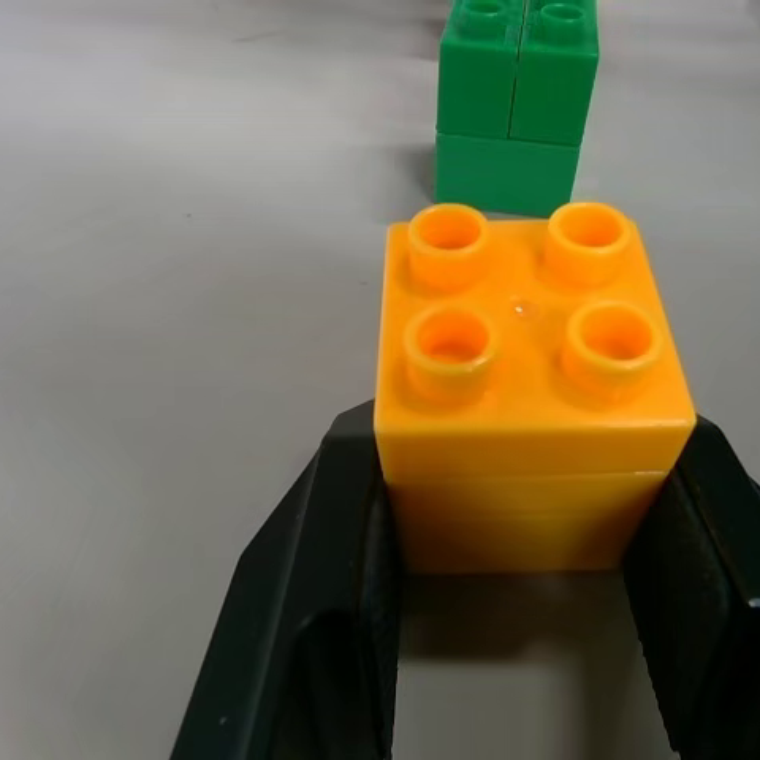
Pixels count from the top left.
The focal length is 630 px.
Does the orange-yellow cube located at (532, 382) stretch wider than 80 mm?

No.

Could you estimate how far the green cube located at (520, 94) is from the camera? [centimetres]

12.3

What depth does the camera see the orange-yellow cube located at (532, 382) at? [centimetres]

6.6

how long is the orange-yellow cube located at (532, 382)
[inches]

1.8

